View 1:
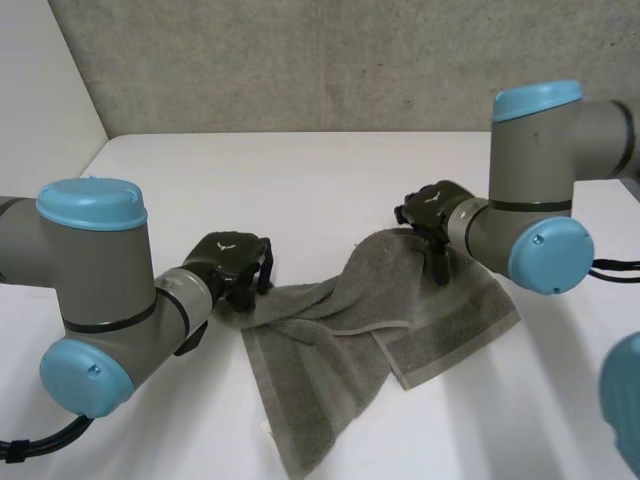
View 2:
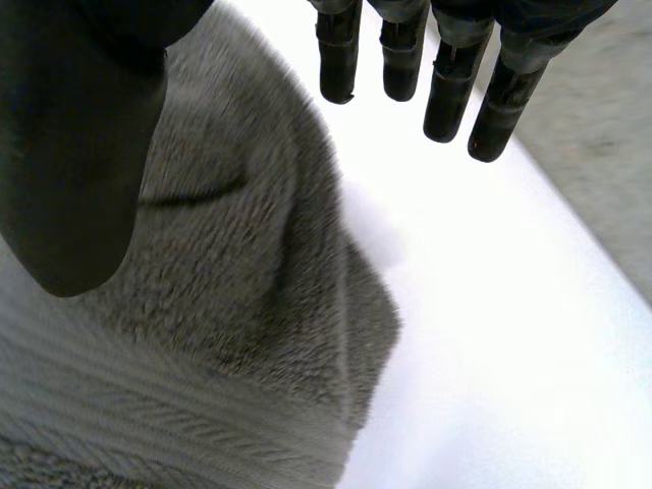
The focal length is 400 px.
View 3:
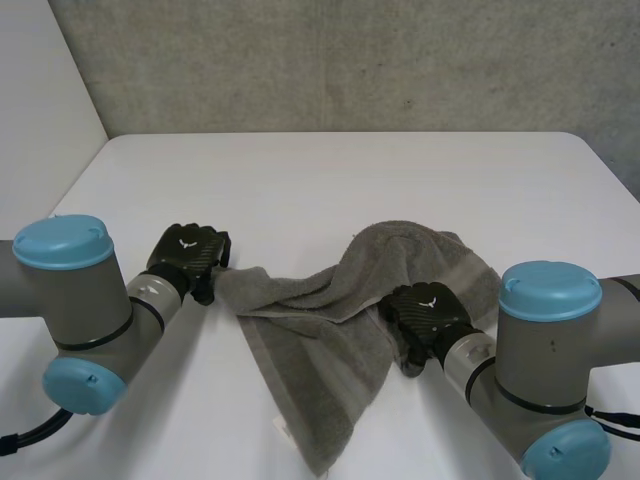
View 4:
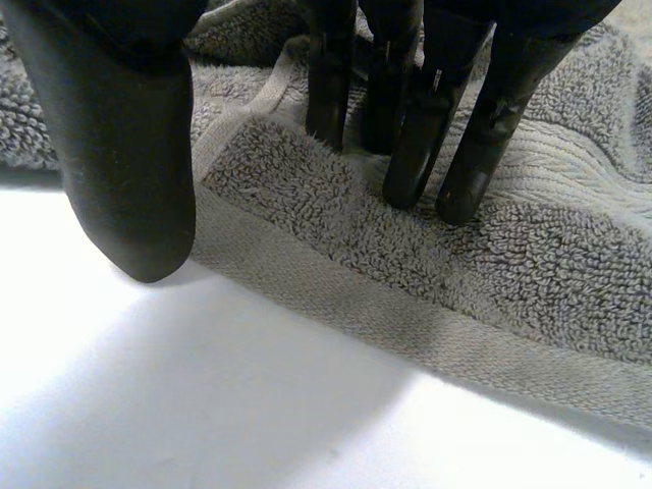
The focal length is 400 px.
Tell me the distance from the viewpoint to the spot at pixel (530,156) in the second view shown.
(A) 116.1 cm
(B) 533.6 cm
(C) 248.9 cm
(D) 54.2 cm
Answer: D
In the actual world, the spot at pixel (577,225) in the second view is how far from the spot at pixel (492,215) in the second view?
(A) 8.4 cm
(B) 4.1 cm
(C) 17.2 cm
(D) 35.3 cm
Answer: C
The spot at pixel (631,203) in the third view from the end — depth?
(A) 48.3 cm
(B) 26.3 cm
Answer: A
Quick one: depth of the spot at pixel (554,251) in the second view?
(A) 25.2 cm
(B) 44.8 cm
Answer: B
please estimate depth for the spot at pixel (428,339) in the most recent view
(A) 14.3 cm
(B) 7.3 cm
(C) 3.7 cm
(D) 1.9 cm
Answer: A
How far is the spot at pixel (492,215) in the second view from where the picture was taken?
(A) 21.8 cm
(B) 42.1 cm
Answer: B
